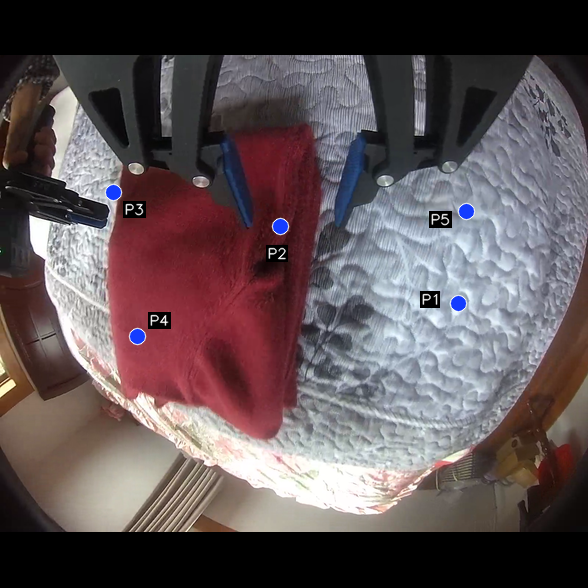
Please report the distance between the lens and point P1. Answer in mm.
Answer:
152 mm
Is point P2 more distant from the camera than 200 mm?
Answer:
no
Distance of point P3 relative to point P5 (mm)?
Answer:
393 mm
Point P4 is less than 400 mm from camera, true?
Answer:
yes
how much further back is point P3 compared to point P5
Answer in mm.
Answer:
99 mm
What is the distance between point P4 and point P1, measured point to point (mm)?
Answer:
289 mm
